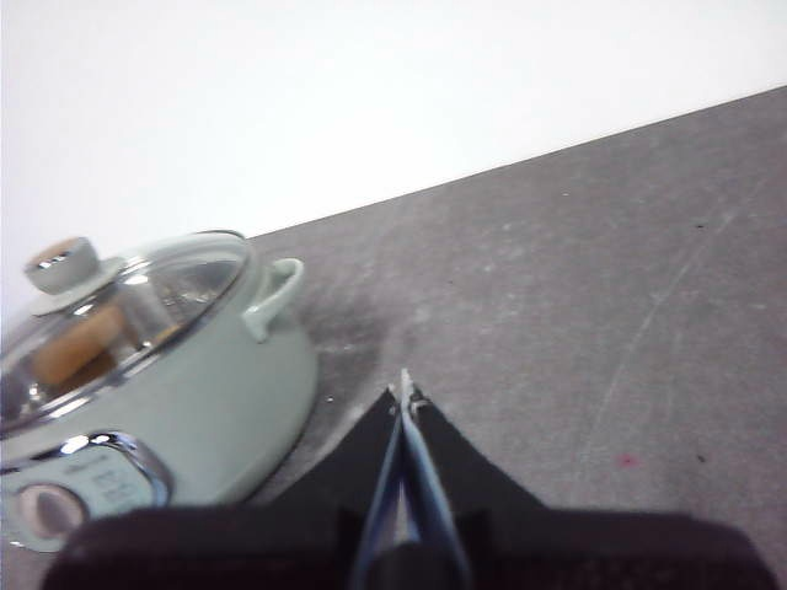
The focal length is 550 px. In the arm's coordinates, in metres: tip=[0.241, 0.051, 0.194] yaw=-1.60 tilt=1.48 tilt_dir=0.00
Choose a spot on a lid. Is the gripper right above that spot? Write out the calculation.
Lid: at (83, 350)
Spot straight below the gripper: below the image
Offset right in the image ≈ -0.311 m
Offset up in the image ≈ 0.292 m
Image right, in the arm's axes = (cos(yaw), sin(yaw)) = (cos(-1.60), sin(-1.60)) = (-0.029, -1.000)
Image up, in the arm's axes = (-sin(yaw), cos(yaw)) = (1.000, -0.029)
Move = offset right × image right + offset up × image up = -0.311 × (-0.029, -1.000) + 0.292 × (1.000, -0.029) = (0.301, 0.303) m
New position = tip + move = (0.241, 0.051) + (0.301, 0.303) = (0.542, 0.354) m
Distance to move = √(0.301² + 0.303²) = 0.427 m
Lined up (within 0.02 m)? 0.427 ≥ 0.02, so no
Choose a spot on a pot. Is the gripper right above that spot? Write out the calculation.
Pot: at (160, 363)
Spot straight below the gripper: below the image
Offset right in the image ≈ -0.164 m
Offset up in the image ≈ 0.162 m
Image right, in the arm's axes = (cos(yaw), sin(yaw)) = (cos(-1.60), sin(-1.60)) = (-0.029, -1.000)
Image up, in the arm's axes = (-sin(yaw), cos(yaw)) = (1.000, -0.029)
Move = offset right × image right + offset up × image up = -0.164 × (-0.029, -1.000) + 0.162 × (1.000, -0.029) = (0.167, 0.159) m
New position = tip + move = (0.241, 0.051) + (0.167, 0.159) = (0.408, 0.210) m
Distance to move = √(0.167² + 0.159²) = 0.231 m
Lined up (within 0.02 m)? 0.231 ≥ 0.02, so no
